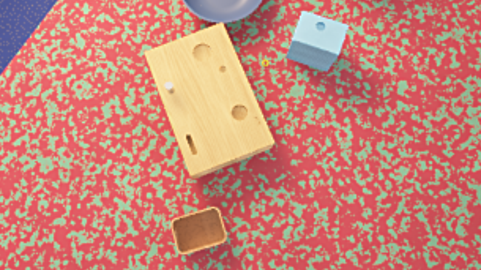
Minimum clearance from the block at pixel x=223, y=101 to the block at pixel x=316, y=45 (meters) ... 0.08
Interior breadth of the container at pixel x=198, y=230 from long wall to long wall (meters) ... 0.04
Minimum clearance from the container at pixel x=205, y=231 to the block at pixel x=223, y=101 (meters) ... 0.05
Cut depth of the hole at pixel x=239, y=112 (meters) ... 0.01
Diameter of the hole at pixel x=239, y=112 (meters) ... 0.02
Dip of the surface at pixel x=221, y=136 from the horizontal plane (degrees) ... 0
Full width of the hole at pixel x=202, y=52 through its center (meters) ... 0.03
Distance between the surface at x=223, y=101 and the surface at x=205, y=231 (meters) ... 0.18
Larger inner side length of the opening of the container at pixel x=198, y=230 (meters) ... 0.06
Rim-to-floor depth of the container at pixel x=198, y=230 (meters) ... 0.03
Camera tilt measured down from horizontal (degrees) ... 80
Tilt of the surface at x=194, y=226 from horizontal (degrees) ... 1
